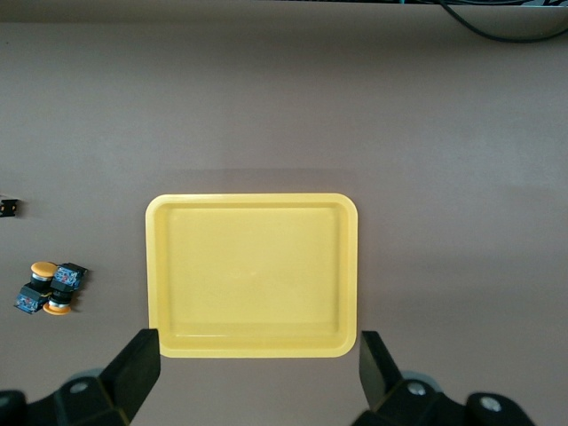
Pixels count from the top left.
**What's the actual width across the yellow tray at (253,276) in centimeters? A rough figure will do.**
34

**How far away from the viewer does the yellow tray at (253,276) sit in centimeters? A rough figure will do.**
57

